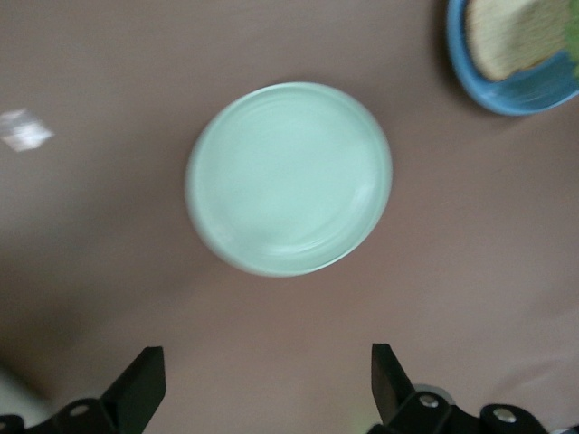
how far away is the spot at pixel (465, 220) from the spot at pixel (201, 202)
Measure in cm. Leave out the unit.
31.8

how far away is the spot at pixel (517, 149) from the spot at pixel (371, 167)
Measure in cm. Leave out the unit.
18.5

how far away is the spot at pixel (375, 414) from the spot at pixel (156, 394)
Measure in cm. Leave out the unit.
51.3

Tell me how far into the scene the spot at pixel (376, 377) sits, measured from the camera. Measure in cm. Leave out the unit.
14.0

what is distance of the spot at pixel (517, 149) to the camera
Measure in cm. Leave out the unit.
40.6

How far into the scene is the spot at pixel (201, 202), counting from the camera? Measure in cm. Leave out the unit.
34.7

